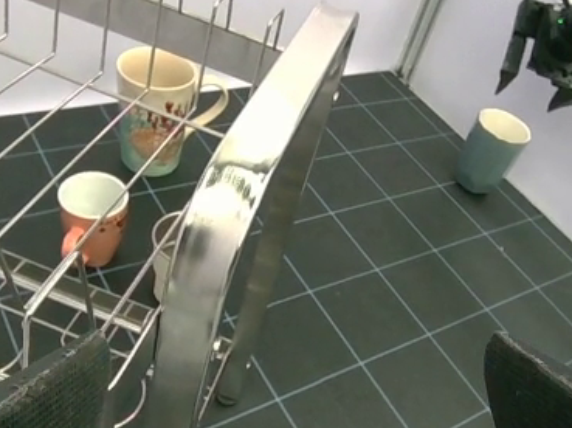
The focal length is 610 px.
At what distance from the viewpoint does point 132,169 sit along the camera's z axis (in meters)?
0.806

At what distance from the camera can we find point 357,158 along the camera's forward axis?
94.7cm

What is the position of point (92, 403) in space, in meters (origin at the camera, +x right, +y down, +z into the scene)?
(-0.043, 0.043, 0.135)

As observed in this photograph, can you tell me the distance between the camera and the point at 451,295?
772 millimetres

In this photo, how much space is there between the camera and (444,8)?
113.0 cm

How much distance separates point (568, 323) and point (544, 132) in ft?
1.183

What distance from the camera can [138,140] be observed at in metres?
0.769

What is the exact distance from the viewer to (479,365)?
697 mm

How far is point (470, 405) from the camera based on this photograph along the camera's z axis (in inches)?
25.62

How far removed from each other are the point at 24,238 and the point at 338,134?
503mm

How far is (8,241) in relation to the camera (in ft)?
2.229

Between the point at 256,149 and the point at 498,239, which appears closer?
the point at 256,149

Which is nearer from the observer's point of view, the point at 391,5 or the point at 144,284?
the point at 144,284

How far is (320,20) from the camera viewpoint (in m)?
0.277

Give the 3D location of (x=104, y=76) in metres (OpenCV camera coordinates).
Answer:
(-0.257, -0.193, 0.892)

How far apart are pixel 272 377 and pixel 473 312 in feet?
0.954

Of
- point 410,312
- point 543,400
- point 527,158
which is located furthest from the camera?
point 527,158

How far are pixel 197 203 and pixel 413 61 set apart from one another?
1.103m

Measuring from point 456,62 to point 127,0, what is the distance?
2.910ft

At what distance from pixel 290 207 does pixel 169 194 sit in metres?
0.407

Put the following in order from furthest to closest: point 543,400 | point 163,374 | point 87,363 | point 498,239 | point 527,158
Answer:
point 527,158
point 498,239
point 163,374
point 87,363
point 543,400

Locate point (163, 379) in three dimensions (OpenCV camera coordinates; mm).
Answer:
(-45, 61, 220)

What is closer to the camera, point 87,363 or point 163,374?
point 87,363
